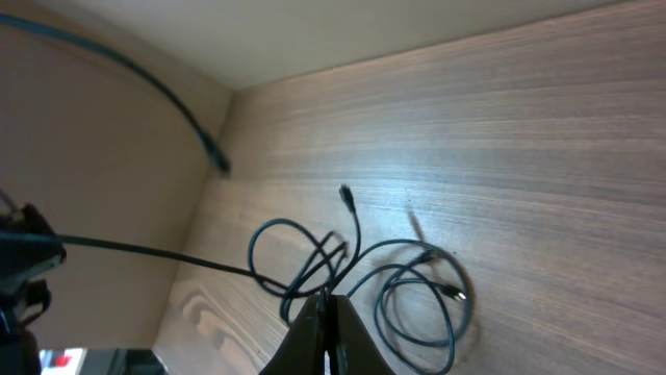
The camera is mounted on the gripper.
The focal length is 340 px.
Give the depth of point (380,230) relative to the camera. In meters, please. -> About 0.522 m.
How much farther than point (640,280) is point (474,305) from the camera (meters)? -> About 0.091 m.
Tell me the distance from the viewpoint to point (205,139). In meters, please. -> About 0.995 m.
which one closer to camera, point (562,114) or point (341,205)? -> Point (562,114).
What's the distance to point (438,340) from the camera position (meters)? -> About 0.417 m.
How far is point (205,139) from point (341,205) (meters)? -> About 0.585 m.
Measure how far point (562,114) and point (474,305) are from each other. In meters, please. -> About 0.248 m.
